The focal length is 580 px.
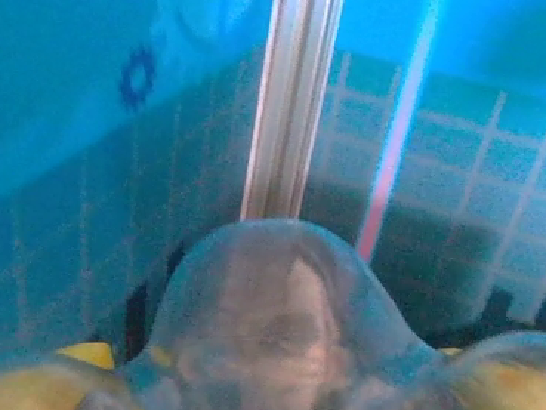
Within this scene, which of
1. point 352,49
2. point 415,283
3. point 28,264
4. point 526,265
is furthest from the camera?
point 415,283

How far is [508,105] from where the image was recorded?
382 mm

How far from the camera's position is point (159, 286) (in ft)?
1.124

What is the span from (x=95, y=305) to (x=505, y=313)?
323mm

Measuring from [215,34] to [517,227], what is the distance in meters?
0.263

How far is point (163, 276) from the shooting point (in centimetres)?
34.5

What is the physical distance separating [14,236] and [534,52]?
1.057 ft

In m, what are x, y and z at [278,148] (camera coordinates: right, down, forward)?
(0.004, -0.042, 0.422)

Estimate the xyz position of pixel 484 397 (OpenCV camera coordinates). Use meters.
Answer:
(0.027, 0.025, 0.076)

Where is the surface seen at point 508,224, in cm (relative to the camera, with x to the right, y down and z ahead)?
(17.1, 1.4, 42.2)

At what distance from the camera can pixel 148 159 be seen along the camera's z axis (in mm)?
275

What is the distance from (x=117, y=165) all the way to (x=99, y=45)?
0.195 feet

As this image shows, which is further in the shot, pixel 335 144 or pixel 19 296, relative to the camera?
pixel 335 144

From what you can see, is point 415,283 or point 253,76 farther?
point 415,283

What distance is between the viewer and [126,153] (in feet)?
0.832

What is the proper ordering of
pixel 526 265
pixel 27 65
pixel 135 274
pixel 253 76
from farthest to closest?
pixel 526 265 > pixel 253 76 > pixel 135 274 > pixel 27 65

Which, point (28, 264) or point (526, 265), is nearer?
point (28, 264)

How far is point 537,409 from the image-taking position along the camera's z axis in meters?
0.071

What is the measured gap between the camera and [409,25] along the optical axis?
1.241 feet

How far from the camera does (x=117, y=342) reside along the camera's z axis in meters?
0.314

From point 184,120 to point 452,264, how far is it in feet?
0.846

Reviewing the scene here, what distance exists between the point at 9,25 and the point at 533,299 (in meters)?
0.411

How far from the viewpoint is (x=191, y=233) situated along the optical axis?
366mm
